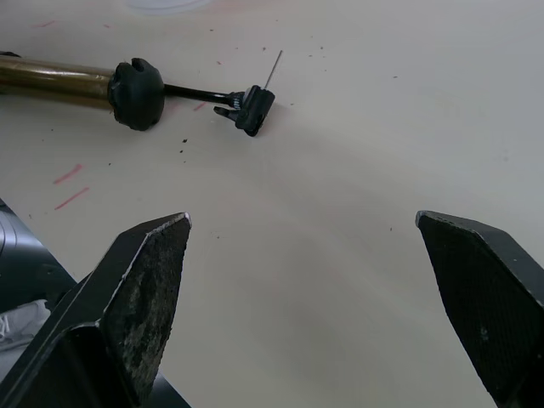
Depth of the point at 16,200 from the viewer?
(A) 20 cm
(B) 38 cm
(A)
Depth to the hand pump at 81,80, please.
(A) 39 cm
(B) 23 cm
(B)
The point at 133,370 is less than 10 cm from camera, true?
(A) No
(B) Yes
(B)
